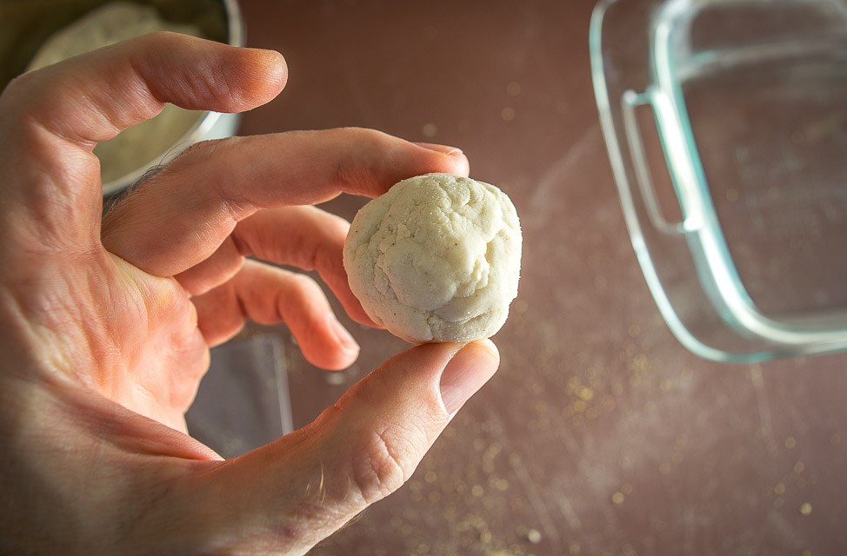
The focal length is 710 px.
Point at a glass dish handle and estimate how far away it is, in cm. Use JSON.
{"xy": [642, 161], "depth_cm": 34.3}
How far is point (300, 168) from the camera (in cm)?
21.3
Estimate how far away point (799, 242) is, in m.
0.36
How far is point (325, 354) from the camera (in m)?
0.28
